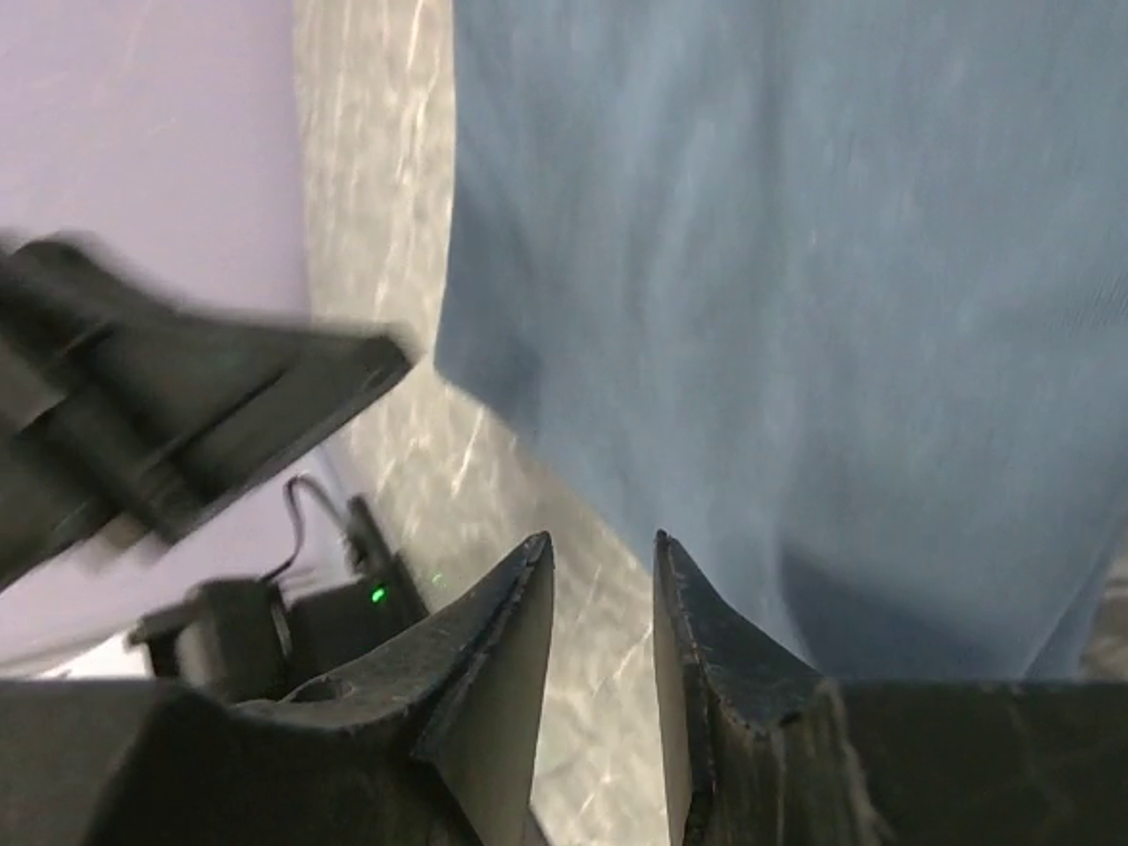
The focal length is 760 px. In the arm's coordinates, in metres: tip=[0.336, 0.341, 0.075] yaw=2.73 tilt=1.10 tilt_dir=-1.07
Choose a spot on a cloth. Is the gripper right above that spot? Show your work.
Cloth: pixel (846, 289)
Going straight down, the gripper lands at: (813, 497)
Gap right in the image ≈ 0.006 m
Gap up in the image ≈ 0.048 m
Image right, in the arm's axes = (cos(yaw), sin(yaw)) = (cos(2.73), sin(2.73)) = (-0.916, 0.400)
Image up, in the arm's axes = (-sin(yaw), cos(yaw)) = (-0.400, -0.916)
Move = gap right × image right + gap up × image up = 0.006 × (-0.916, 0.400) + 0.048 × (-0.400, -0.916) = (-0.025, -0.042) m
Goal = tip + move = (0.336, 0.341) + (-0.025, -0.042) = (0.311, 0.299) m
Distance to move = √((-0.025)² + (-0.042)²) = 0.049 m
Lined up (within 0.02 m)? 0.049 ≥ 0.02, so no
